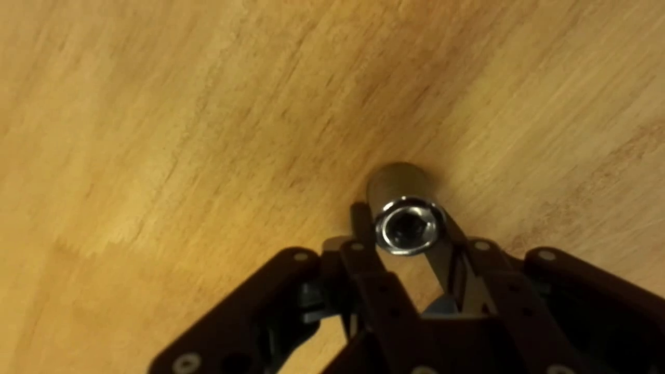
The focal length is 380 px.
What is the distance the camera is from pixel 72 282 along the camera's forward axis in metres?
0.191

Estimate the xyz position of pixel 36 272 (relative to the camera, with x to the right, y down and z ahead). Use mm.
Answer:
(-147, 42, 189)

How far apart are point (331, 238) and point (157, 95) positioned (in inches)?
3.50

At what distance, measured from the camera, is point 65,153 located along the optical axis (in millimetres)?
160

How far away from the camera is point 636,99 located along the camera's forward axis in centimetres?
14.3

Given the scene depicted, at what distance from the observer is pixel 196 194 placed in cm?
16.7

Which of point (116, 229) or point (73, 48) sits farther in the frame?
point (116, 229)

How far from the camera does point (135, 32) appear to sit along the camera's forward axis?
138 mm

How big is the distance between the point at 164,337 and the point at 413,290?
0.135 metres

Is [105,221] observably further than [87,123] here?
Yes

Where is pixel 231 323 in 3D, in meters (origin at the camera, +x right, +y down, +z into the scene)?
(-0.024, 0.032, 0.090)

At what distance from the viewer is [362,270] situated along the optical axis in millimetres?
113

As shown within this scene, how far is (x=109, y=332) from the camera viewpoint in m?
0.205

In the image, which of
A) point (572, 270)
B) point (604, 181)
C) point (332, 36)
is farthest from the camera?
point (604, 181)

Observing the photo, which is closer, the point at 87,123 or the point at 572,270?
the point at 572,270

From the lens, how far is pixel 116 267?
0.609ft

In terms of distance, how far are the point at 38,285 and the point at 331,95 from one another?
0.581 ft

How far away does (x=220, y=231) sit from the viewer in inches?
6.88

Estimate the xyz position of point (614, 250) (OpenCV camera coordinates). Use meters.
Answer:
(0.127, 0.028, 0.172)

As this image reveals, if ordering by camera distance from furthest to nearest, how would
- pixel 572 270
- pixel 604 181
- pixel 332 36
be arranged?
1. pixel 604 181
2. pixel 332 36
3. pixel 572 270

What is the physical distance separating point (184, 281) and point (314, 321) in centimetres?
9.7

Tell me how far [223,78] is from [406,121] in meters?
0.072

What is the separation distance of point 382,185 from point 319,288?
5.2 cm
